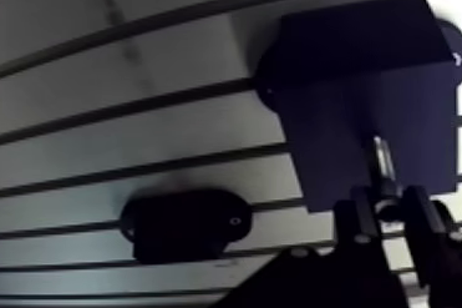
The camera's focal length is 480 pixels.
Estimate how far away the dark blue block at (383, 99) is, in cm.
19.5
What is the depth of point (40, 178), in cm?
32.2
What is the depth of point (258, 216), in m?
0.343
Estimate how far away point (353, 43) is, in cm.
20.3
